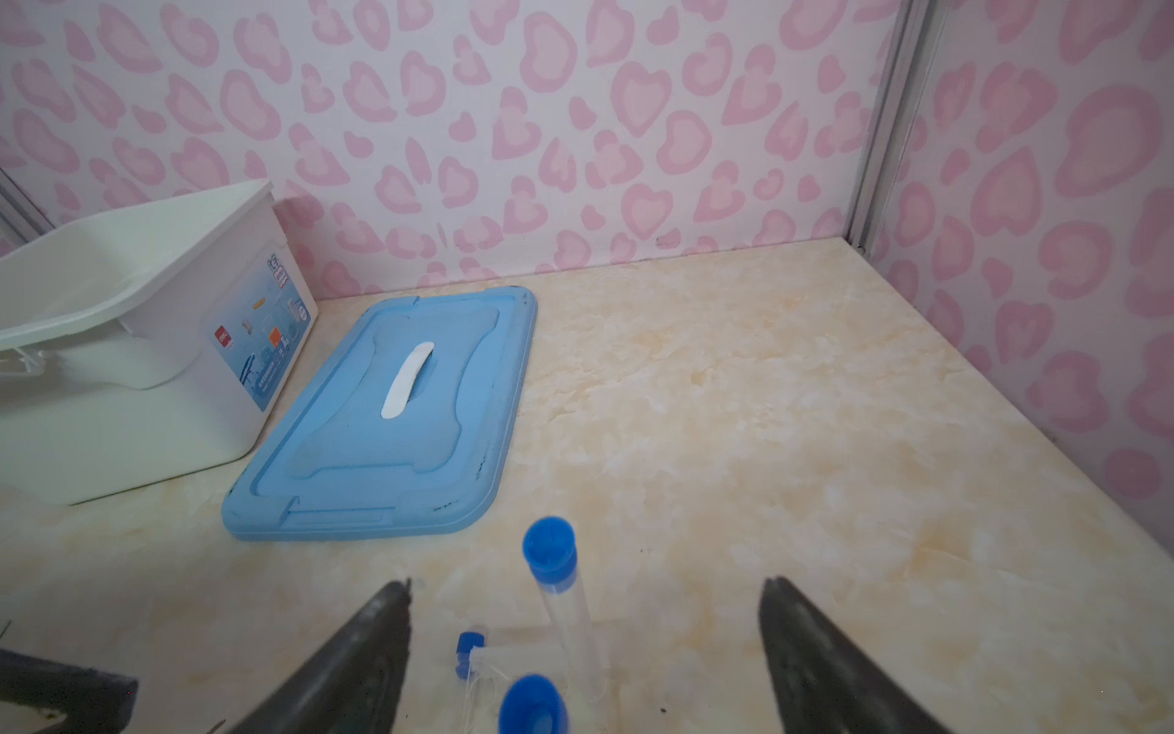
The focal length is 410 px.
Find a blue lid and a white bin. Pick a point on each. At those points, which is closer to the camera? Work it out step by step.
Blue lid: pixel (548, 544), depth ~ 12.7 cm
White bin: pixel (161, 312), depth ~ 32.6 cm
Depths: 12.7 < 32.6
Answer: blue lid
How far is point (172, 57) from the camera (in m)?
0.497
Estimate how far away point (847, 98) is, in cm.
50.3
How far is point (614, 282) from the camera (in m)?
0.559
